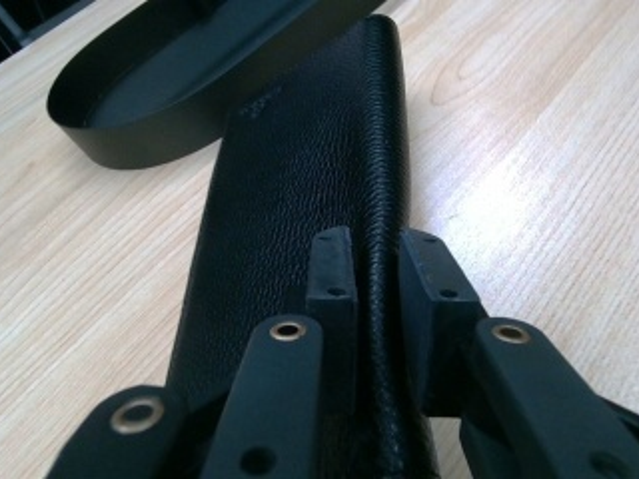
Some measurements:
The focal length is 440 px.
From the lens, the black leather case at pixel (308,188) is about 170 millimetres away.
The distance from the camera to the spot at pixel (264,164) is 193 millimetres.
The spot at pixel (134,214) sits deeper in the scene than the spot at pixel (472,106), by 32 millimetres.
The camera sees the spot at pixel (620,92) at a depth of 175 millimetres.
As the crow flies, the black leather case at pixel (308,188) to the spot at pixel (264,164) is 33 millimetres.
